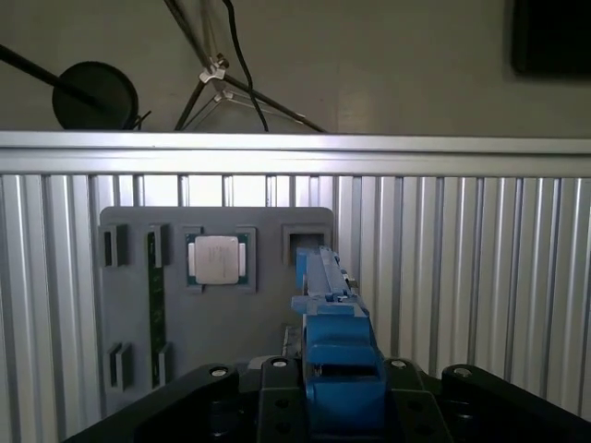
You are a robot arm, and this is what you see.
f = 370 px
Looking at this photo, what's the depth of pixel column 111, row 77 in centimeters? Roughly is fine. Don't use digits. one hundred one centimetres
depth of pixel column 49, row 15
I need it in centimeters. Roughly is fine. Don't use digits. one hundred six centimetres
Give me the range from the camera to pixel column 347, row 85. I need it in centimeters. Roughly is fine. Don't use digits. one hundred fourteen centimetres
Estimate how far pixel column 111, row 77 lies from pixel column 347, row 85 in the physical scene. I need it in centimeters. Roughly is fine. Don't use digits. sixty-nine centimetres
How far into the scene is pixel column 322, row 22, counting from the camera in centimeters? Roughly is fine. Don't use digits. one hundred thirteen centimetres
